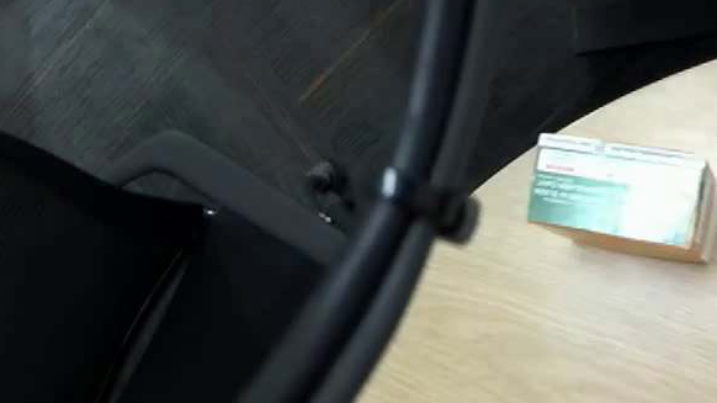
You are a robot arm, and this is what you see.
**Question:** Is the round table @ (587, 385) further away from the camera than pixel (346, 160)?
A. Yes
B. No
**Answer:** B

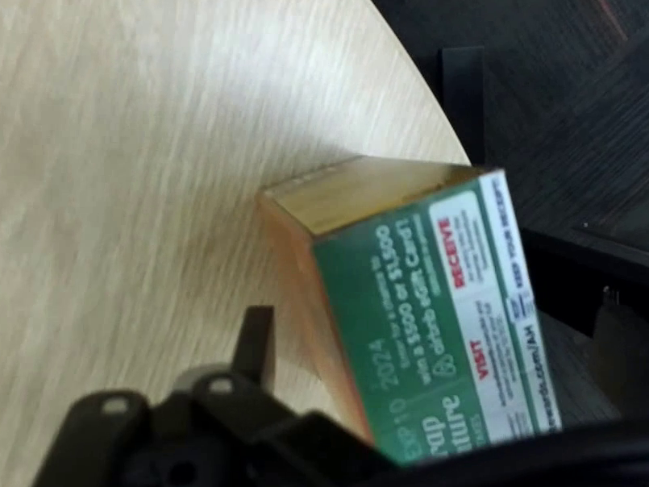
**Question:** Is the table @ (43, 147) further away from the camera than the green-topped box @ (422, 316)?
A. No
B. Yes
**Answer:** B

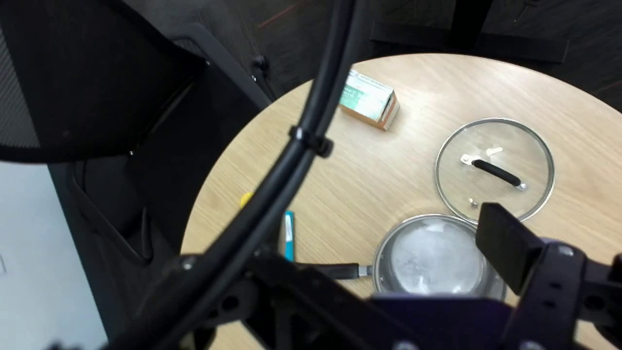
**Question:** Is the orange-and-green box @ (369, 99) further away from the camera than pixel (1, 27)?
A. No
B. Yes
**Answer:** A

